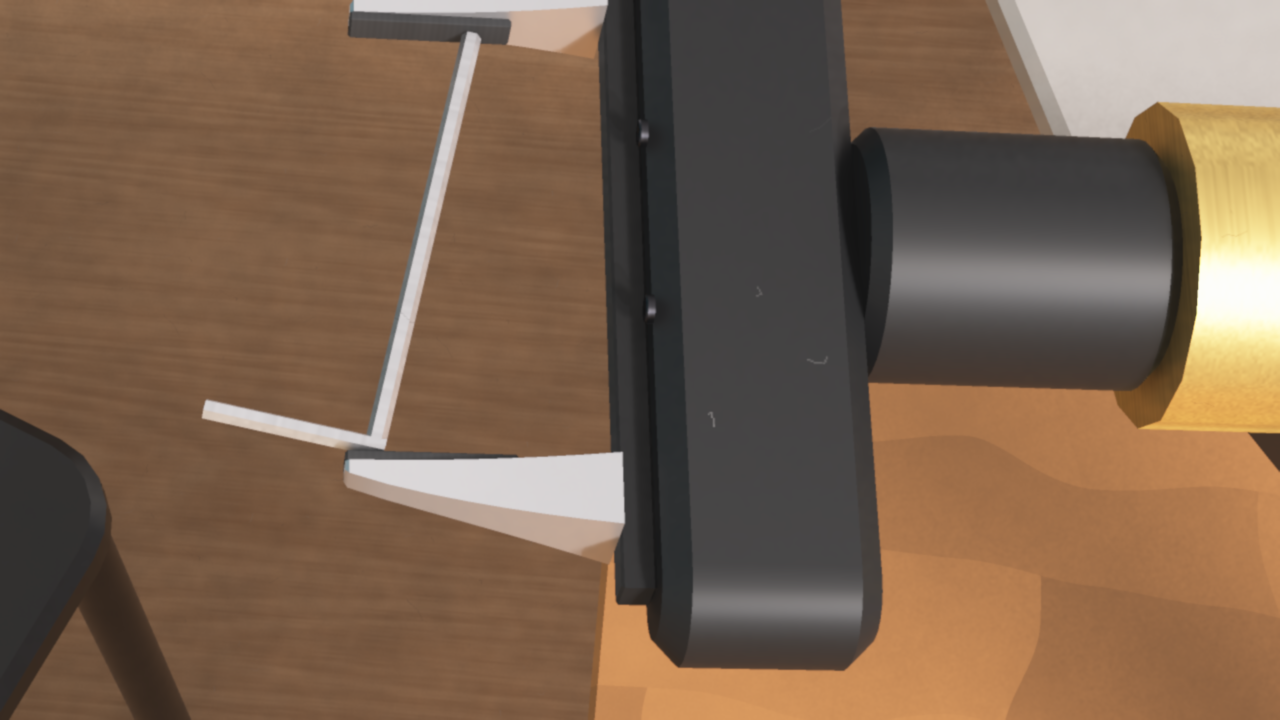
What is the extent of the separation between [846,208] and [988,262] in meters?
0.027

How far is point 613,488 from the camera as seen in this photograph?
491 mm

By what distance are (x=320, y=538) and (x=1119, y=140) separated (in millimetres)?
1317

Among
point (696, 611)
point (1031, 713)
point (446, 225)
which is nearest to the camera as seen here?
point (696, 611)

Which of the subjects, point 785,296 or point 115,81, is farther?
point 115,81

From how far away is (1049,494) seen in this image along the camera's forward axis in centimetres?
87.9

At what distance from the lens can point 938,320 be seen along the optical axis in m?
0.509

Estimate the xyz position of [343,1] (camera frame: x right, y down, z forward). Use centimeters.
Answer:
(-19.3, -23.3, 194.3)

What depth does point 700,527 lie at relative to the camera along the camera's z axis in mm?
485

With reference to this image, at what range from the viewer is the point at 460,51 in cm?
53.2

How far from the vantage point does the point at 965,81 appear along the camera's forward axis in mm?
1933

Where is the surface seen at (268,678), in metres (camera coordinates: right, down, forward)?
(-0.220, 0.189, 1.773)

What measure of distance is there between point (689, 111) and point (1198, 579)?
39.9 cm

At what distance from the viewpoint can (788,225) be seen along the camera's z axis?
51.2 centimetres

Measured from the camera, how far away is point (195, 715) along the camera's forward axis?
1.764m

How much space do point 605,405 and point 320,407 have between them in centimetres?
17.5

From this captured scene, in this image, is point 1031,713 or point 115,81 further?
point 115,81
